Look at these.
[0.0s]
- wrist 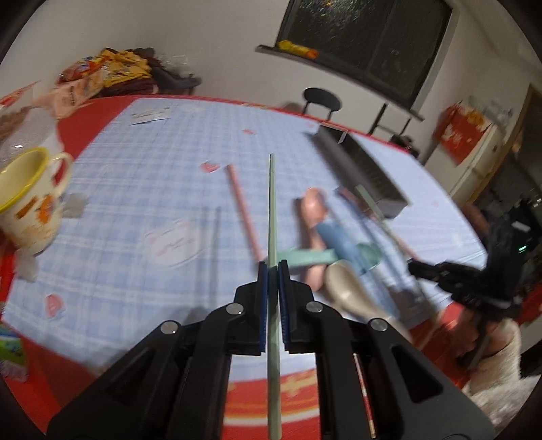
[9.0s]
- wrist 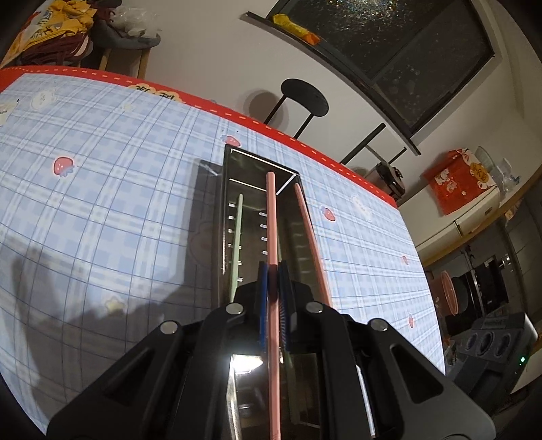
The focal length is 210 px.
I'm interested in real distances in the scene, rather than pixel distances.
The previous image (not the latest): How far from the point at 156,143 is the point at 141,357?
34.2 centimeters

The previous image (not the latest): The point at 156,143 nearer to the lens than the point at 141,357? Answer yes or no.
no

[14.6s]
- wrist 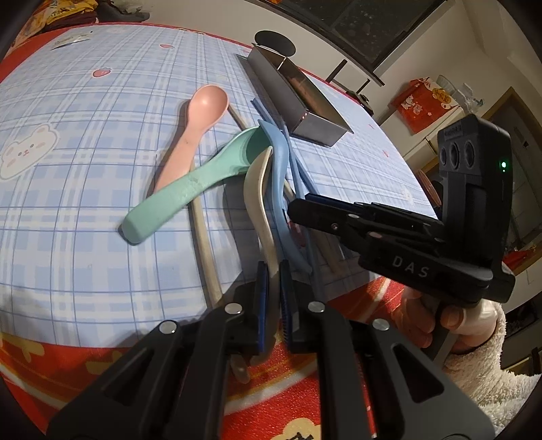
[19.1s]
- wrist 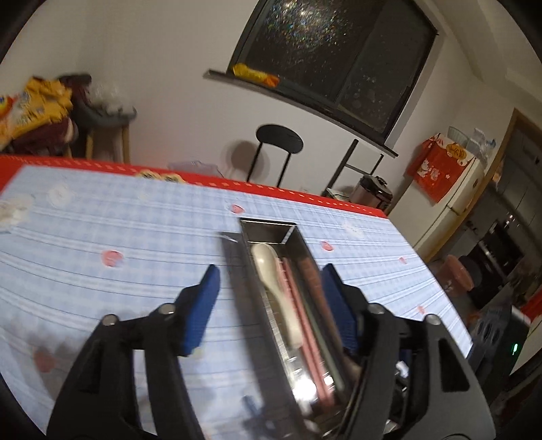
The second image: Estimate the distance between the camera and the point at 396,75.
96.4 centimeters

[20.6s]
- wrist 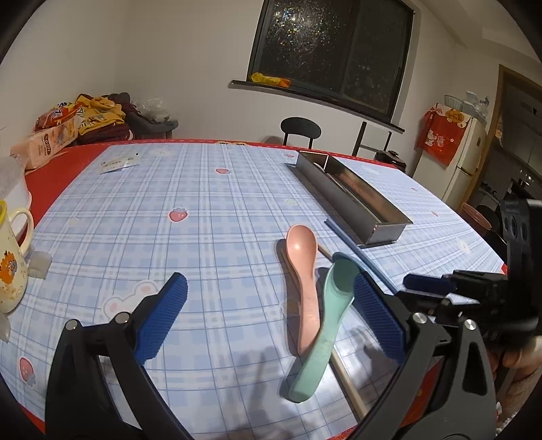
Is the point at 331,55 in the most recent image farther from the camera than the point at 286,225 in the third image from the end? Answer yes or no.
yes

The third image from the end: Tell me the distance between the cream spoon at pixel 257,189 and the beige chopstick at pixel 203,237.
4.4 centimeters

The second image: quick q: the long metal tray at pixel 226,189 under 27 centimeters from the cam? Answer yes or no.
yes

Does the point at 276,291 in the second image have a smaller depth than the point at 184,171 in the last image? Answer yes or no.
yes

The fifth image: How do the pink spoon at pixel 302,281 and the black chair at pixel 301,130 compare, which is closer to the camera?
the pink spoon

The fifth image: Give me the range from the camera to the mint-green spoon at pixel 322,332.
13.9 centimeters

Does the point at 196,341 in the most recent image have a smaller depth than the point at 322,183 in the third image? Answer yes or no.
yes

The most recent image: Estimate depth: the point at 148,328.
6.4 centimeters

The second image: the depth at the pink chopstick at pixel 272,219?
15.2 centimeters

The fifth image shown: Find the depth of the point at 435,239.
34.0 centimeters

